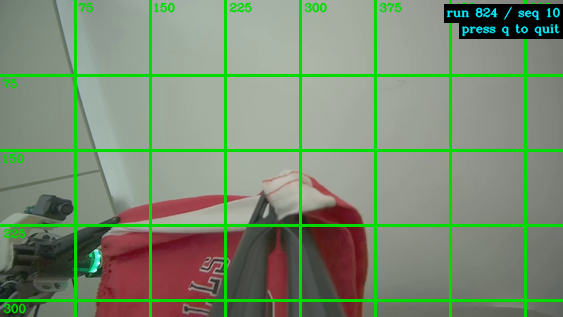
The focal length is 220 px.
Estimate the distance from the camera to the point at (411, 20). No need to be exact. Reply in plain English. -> The point at (411, 20) sits 533 mm from the camera.
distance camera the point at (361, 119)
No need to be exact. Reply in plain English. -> Relative to the camera, the point at (361, 119) sits at a depth of 631 mm.
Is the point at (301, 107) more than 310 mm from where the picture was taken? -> Yes
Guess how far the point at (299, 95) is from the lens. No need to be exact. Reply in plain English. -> The depth of the point at (299, 95) is 687 mm.
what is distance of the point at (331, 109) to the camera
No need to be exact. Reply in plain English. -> From the viewpoint of this photo, the point at (331, 109) is 659 mm away.
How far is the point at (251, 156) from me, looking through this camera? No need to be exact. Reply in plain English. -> The depth of the point at (251, 156) is 790 mm.
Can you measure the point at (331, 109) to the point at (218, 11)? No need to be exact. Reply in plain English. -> Straight-line distance, the point at (331, 109) to the point at (218, 11): 514 mm.
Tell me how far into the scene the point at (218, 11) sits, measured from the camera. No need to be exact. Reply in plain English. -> In camera coordinates, the point at (218, 11) has a depth of 726 mm.
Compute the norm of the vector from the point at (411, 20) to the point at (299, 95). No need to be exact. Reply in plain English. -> In the real scene, the point at (411, 20) and the point at (299, 95) are separated by 347 mm, point to point.
